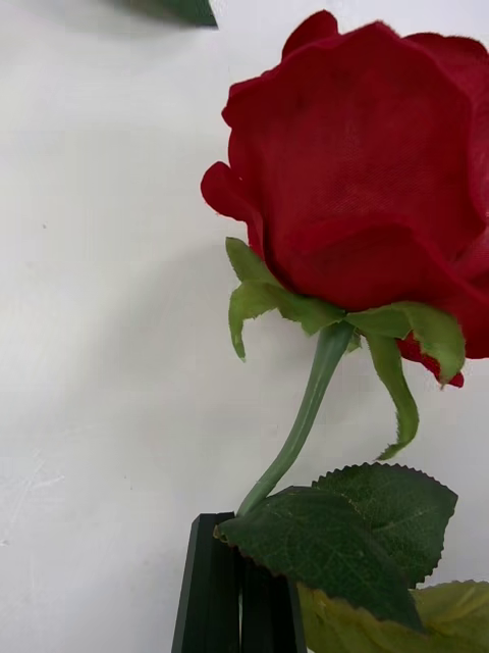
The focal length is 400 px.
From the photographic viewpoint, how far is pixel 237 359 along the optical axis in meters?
0.158

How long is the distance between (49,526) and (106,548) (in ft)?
0.074

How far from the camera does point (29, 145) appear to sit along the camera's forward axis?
0.148 metres

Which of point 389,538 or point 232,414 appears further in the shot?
point 232,414

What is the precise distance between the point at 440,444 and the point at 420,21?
18.5cm

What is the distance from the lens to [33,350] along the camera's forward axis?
0.147 metres

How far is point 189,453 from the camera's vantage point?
155mm

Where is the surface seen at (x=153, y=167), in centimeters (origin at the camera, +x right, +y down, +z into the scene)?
(-3.5, -6.2, 15.5)

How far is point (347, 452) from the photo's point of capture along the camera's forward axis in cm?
16.4

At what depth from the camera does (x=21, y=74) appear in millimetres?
149

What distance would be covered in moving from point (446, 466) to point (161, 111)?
0.619ft

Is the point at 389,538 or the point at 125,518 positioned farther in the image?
the point at 125,518

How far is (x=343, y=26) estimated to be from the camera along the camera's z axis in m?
0.168

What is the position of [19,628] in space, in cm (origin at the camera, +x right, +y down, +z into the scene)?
(-8.1, 11.0, 14.4)

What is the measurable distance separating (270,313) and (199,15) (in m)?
0.122

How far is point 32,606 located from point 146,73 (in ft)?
0.676

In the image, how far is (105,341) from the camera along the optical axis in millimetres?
151

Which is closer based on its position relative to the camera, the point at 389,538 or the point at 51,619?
the point at 389,538

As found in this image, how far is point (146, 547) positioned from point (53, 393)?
0.068 m

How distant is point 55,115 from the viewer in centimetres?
15.0

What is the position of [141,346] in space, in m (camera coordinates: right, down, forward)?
(-0.039, 0.008, 0.153)
